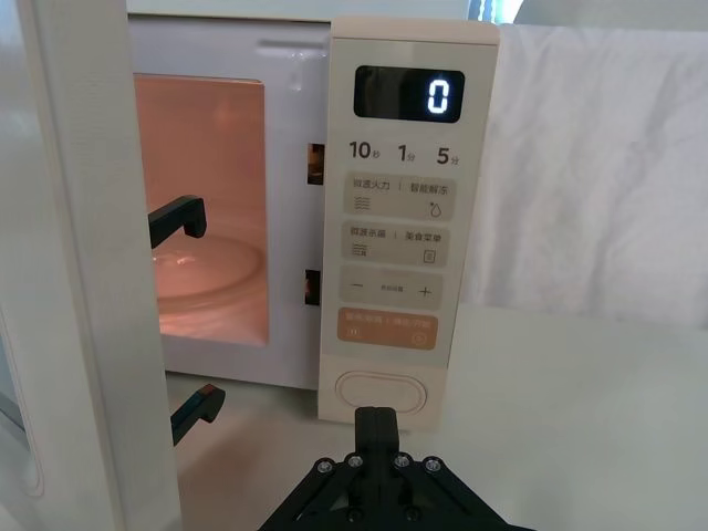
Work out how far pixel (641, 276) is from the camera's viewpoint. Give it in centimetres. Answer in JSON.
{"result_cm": 52.4}

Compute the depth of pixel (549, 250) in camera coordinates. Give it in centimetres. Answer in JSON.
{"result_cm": 52.6}

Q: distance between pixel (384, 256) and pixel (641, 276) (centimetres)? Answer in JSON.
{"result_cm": 43.6}

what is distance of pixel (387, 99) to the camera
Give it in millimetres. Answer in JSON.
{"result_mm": 211}

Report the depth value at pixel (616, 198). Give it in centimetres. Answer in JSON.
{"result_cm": 49.8}

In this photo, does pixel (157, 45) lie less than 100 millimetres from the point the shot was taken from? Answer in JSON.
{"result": false}

